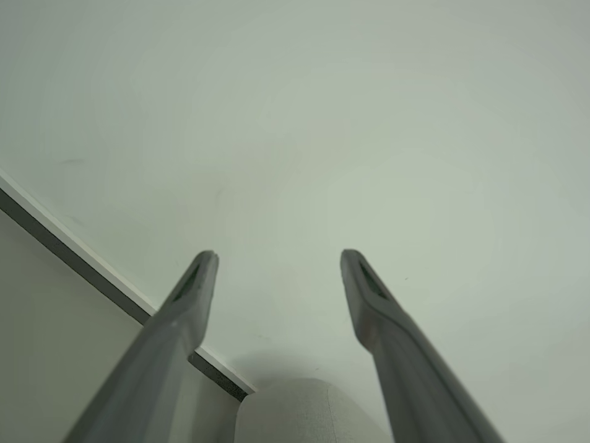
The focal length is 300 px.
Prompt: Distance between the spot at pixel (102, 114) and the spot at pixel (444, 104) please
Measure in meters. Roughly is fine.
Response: 0.59 m.

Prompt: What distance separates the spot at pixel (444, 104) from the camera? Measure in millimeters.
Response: 544 mm.

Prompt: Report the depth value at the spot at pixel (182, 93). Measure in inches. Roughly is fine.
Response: 19 in.

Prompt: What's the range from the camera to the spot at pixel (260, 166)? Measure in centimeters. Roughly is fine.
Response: 56 cm.

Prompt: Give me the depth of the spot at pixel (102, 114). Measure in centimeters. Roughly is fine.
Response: 49 cm.

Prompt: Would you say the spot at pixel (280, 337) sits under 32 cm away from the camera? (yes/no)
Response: No.

